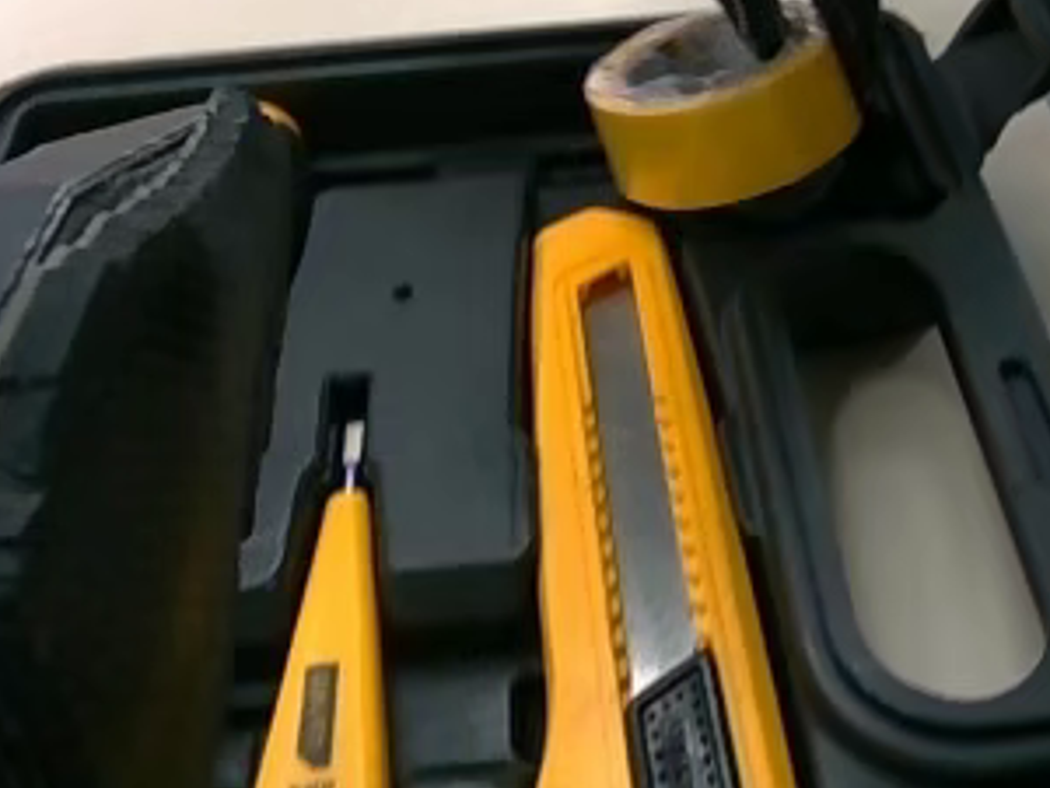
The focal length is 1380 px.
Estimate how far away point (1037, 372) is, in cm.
21.8
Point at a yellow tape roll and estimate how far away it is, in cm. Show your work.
Position in the image: (733, 106)
Edge pixels: (604, 144), (837, 67)
Span in the image = sqrt((837 - 604)**2 + (144 - 67)**2) = 245 px
Physical span ~ 4.2 cm
Depth = focal length * physical span / span in the image = 1380 * 4.2 / 245 = 23.7 cm
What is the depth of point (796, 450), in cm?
20.7
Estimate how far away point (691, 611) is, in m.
0.188
